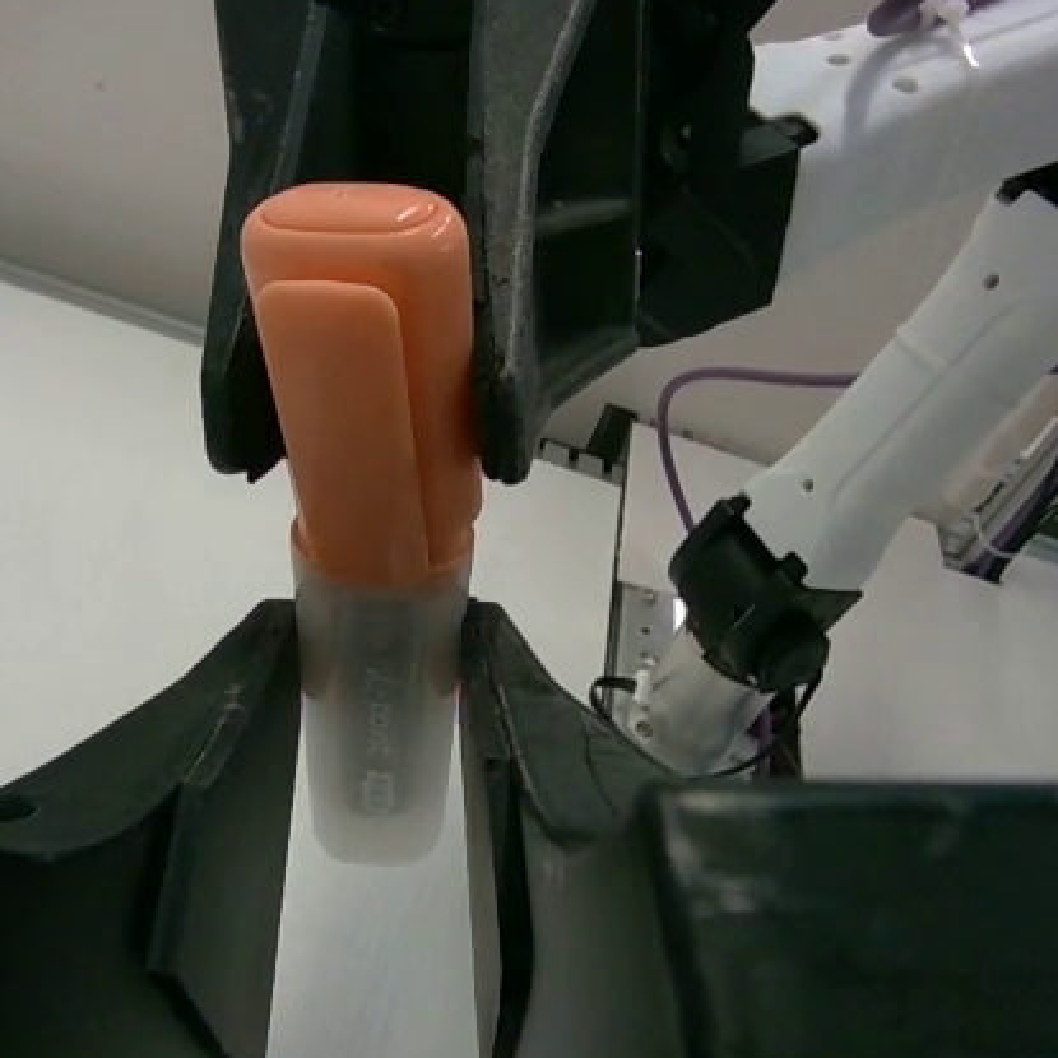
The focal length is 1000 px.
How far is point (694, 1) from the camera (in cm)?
23.3
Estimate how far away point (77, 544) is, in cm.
61.4
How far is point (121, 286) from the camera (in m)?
0.871
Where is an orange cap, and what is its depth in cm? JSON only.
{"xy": [360, 268], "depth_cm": 9.6}
